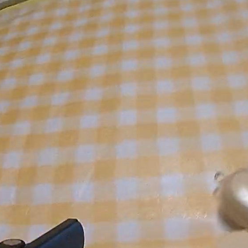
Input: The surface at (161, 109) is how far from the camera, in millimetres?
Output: 328 millimetres
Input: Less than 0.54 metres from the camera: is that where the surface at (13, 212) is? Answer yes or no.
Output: Yes
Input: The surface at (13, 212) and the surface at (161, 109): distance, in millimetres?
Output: 175 millimetres
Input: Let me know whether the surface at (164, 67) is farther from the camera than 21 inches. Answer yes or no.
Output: No
